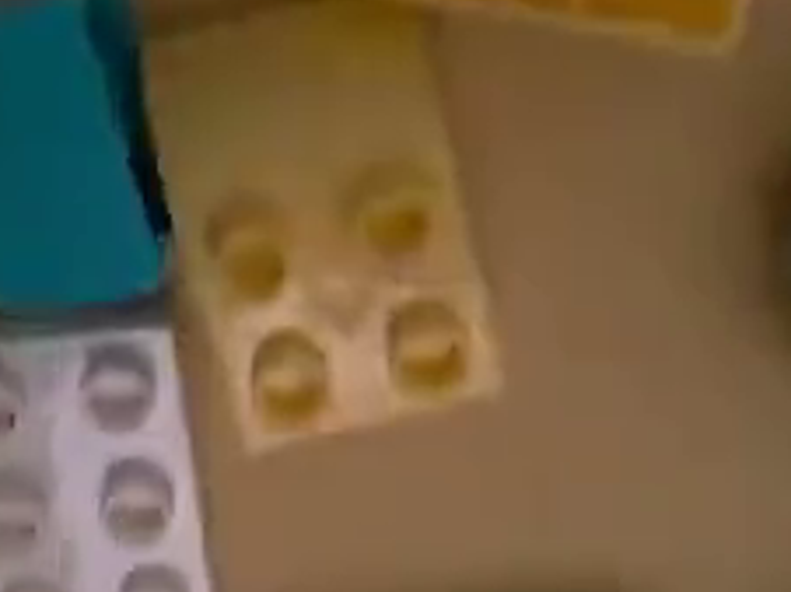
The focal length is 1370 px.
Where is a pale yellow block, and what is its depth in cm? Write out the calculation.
Location: (320, 218)
Opposite edges: (269, 10), (366, 430)
Apparent size = √((366 − 269)² + (430 − 10)²) = 431 px
True size ≈ 5.0 cm
Distance = focal length × true size ÷ apparent size = 1370 × 5.0 ÷ 431 = 15.9 cm
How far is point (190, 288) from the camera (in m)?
0.172
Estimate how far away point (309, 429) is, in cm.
16.1
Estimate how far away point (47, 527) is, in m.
0.181
